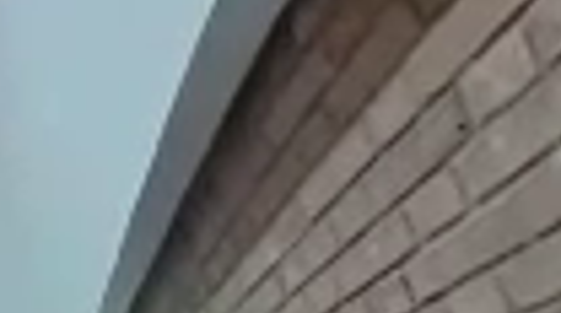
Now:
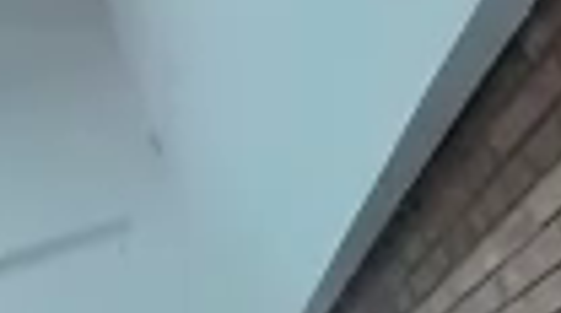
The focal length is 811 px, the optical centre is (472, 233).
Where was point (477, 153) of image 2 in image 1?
[256, 142]
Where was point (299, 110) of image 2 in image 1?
[88, 89]
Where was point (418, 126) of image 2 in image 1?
[186, 112]
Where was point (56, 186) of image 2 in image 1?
out of view
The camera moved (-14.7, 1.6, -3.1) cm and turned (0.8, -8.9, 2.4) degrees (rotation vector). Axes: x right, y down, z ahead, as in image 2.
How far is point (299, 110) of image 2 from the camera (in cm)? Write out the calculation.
Same point in image 1: (88, 89)
Lens distortion: too large to triangulate
Estimated depth ≈ 145.0 cm
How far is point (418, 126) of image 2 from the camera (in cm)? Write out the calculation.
Same point in image 1: (186, 112)
Lens distortion: too large to triangulate
Estimated depth ≈ 115.6 cm
